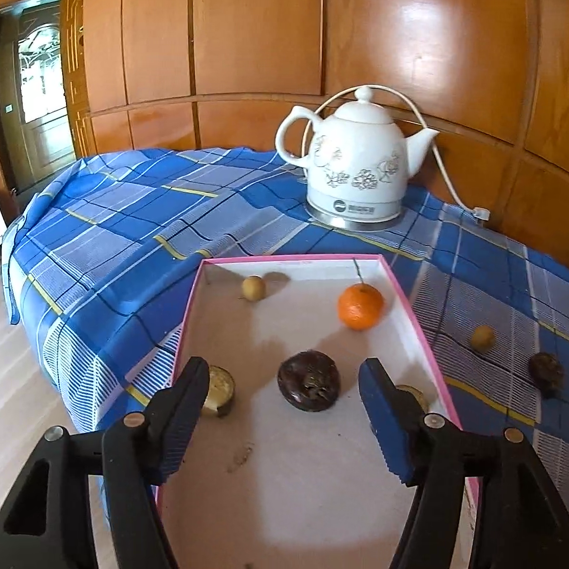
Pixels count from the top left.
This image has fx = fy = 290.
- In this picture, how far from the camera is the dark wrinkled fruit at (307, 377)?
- 19 cm.
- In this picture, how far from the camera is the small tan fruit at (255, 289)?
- 27 cm.
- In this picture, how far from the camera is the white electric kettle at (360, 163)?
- 34 cm.
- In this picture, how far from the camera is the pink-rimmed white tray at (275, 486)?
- 15 cm.
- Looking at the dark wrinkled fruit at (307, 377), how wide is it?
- 4 cm.
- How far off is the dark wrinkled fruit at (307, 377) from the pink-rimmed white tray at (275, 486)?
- 8 cm.
